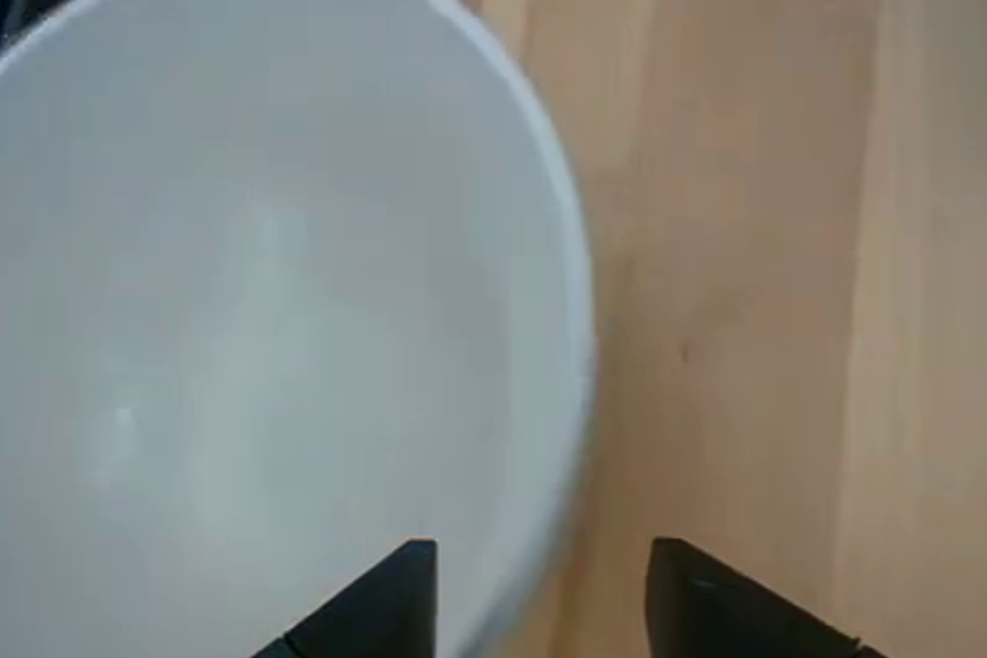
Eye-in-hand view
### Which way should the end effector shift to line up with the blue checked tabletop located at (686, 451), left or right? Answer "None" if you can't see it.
None

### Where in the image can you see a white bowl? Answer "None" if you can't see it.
(205, 352)

